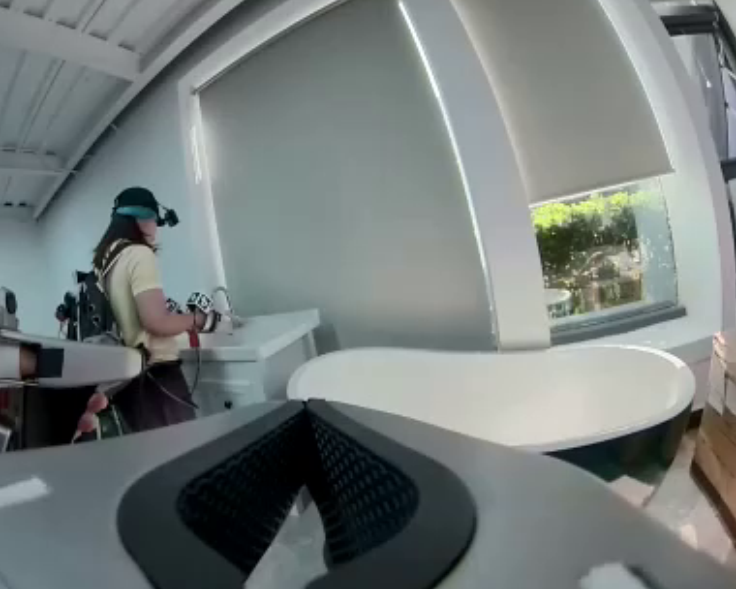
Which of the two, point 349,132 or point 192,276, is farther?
point 192,276

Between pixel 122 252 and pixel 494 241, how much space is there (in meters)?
1.383

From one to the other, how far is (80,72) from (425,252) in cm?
274.9

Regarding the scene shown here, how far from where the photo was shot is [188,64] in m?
1.395

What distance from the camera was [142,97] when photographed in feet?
5.207

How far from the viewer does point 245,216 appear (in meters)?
1.624

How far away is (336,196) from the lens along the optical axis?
143.6 centimetres

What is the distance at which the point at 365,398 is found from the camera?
1.188 metres

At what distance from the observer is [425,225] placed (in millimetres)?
1340

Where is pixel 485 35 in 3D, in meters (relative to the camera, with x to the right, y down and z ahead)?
(0.605, -1.168, 1.049)

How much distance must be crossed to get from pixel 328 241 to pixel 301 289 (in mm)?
317

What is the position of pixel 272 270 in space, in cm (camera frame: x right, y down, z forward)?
(-55.3, -13.6, 162.6)

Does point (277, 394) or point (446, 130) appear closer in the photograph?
point (277, 394)

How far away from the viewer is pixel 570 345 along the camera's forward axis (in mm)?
1258

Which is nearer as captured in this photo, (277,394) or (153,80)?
(277,394)

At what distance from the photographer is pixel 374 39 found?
1.211 m

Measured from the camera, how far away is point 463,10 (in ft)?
3.403

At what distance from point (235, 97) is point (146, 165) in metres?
0.916

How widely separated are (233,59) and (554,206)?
6.912 feet

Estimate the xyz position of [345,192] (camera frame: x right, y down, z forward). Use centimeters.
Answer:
(-10.3, -51.3, 141.8)

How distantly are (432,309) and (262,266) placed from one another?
98.6cm
